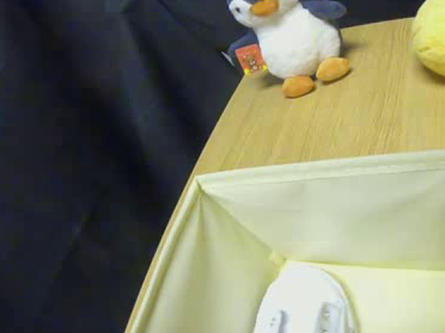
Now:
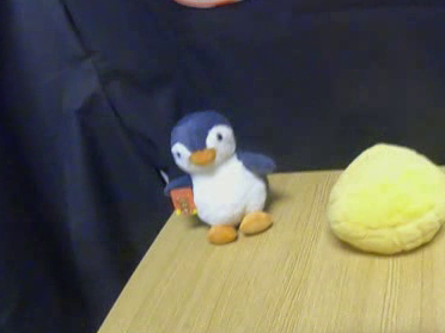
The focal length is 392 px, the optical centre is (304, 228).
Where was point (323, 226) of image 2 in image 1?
[408, 63]
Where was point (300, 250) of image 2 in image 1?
[387, 89]
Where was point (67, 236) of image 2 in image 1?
[136, 138]
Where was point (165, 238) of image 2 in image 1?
[236, 103]
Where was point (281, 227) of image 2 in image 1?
[362, 72]
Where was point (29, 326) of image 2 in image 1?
[107, 234]
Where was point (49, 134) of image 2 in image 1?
[98, 40]
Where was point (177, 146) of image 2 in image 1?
[235, 1]
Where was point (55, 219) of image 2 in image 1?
[120, 122]
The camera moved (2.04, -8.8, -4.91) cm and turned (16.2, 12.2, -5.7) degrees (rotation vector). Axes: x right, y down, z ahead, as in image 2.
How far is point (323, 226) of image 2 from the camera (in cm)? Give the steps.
Same point in image 1: (408, 63)
Lens distortion: too large to triangulate
Depth: about 58.2 cm
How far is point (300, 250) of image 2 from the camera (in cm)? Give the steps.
Same point in image 1: (387, 89)
Lens distortion: too large to triangulate
Depth: about 55.3 cm
